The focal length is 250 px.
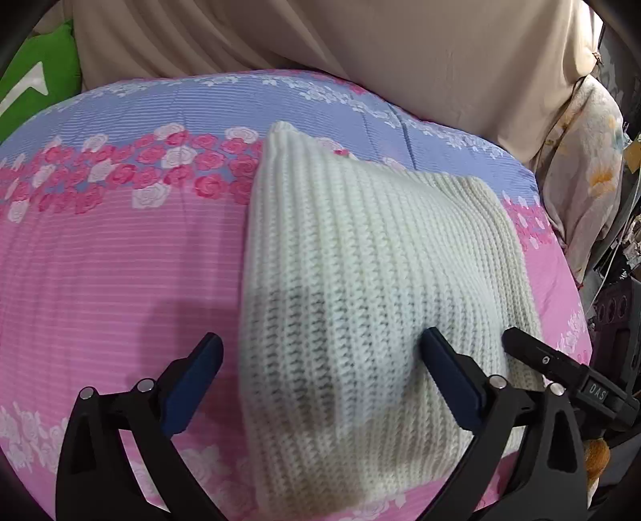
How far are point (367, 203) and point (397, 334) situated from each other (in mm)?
69

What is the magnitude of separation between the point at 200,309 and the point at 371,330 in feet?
0.307

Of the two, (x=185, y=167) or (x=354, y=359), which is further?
(x=185, y=167)

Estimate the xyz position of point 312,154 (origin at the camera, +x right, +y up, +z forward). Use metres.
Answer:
(-0.004, 0.066, 0.142)

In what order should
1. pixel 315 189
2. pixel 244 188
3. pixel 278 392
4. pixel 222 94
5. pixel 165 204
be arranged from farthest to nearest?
pixel 222 94 > pixel 244 188 > pixel 165 204 > pixel 315 189 > pixel 278 392

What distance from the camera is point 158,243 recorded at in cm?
13.7

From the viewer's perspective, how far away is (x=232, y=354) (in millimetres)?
119

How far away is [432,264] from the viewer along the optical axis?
121mm

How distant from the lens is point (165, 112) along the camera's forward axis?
207 millimetres

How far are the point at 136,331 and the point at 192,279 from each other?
0.155 feet

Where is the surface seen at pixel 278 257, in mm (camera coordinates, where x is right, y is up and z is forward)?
(-18, 2, 110)

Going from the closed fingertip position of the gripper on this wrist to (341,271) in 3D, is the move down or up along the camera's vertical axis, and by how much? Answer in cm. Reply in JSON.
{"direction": "up", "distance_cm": 3.0}

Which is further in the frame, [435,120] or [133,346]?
[435,120]

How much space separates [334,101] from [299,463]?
39.1 centimetres

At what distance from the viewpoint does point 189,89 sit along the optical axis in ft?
0.747

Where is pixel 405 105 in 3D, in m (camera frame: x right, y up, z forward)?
(0.185, 0.331, 0.418)

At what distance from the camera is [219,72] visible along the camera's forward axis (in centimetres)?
34.9

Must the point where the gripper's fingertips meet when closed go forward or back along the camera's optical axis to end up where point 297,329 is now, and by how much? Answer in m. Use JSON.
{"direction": "back", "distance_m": 0.035}

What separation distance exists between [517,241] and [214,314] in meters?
0.224

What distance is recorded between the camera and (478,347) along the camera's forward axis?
0.105 m

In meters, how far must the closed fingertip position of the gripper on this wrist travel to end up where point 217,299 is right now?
0.059

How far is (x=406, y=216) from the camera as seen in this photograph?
0.134 meters

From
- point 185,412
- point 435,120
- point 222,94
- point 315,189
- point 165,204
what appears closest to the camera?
point 185,412

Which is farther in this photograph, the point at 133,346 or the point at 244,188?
the point at 244,188

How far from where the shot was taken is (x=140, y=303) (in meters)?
0.114

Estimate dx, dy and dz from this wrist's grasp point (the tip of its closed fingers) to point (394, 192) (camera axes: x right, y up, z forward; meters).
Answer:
(0.048, 0.078, 0.012)

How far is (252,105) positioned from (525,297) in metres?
0.336
